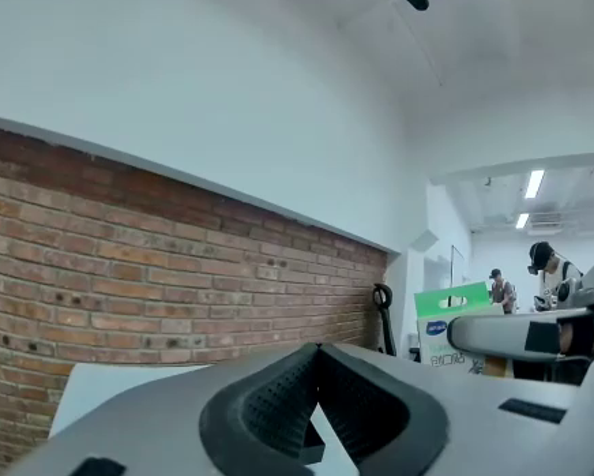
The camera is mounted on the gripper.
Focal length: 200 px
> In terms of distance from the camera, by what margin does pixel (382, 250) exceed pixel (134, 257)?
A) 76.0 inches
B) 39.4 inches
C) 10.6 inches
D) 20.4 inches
B
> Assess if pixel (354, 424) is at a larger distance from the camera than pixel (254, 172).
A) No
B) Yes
A
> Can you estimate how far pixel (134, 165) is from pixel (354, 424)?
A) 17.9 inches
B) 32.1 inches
B
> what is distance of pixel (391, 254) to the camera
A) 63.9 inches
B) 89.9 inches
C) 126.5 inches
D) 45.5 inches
A
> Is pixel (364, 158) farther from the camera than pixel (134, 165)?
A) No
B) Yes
B
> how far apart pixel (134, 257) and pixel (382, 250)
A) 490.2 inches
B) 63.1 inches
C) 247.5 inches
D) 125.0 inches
B
